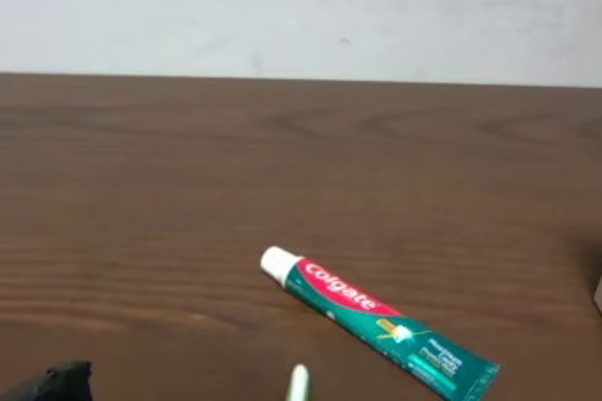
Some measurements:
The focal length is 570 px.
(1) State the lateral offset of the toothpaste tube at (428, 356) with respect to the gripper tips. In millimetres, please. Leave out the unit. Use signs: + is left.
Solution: -37
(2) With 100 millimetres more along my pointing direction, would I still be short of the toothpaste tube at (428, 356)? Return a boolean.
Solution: True
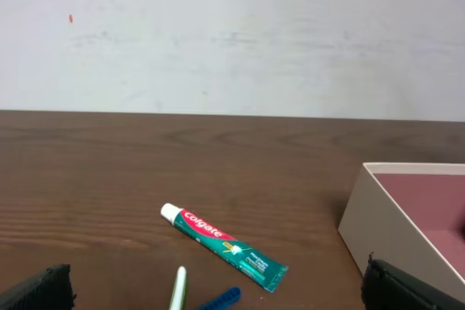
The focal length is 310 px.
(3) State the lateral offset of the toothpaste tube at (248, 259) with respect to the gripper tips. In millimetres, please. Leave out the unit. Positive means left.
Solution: -36
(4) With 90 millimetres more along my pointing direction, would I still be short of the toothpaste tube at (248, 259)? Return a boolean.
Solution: True
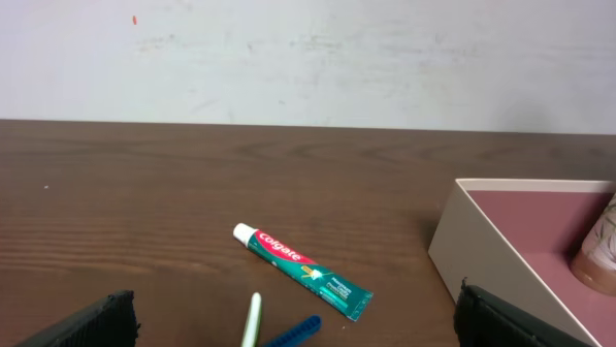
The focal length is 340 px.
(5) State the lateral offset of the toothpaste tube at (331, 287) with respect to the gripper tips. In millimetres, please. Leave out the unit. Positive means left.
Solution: -37
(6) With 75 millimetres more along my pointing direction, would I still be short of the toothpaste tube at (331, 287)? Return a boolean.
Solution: True
